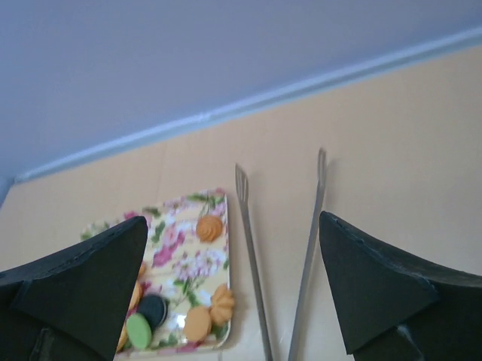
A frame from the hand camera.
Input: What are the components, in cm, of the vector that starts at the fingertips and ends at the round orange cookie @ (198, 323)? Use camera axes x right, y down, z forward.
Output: -4.7, 14.9, 20.3
